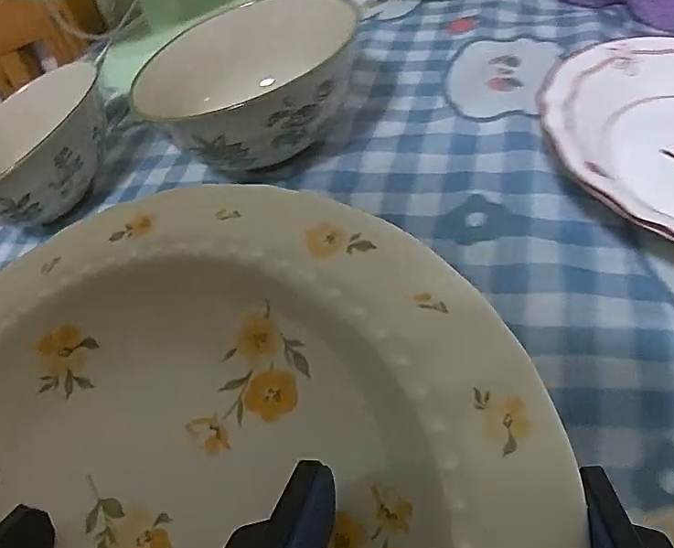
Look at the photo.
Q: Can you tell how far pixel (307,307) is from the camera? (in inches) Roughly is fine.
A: 5 in
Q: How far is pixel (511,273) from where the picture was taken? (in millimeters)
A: 226 mm
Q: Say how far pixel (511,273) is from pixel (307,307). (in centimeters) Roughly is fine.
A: 12 cm
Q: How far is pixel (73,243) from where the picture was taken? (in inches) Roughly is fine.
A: 6 in
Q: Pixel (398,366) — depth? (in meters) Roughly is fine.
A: 0.12 m
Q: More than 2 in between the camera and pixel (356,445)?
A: yes
